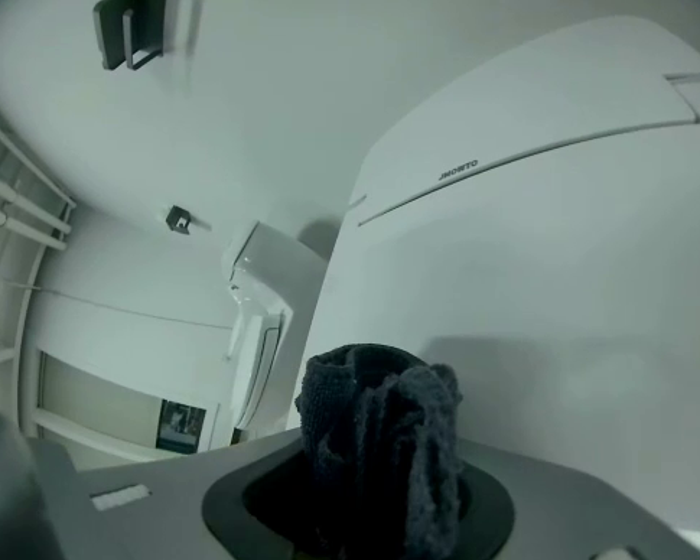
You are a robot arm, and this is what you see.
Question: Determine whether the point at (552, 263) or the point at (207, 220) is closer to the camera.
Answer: the point at (552, 263)

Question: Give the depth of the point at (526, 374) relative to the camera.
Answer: 68 mm

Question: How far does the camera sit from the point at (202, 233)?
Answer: 1497 mm

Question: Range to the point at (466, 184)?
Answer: 141 mm

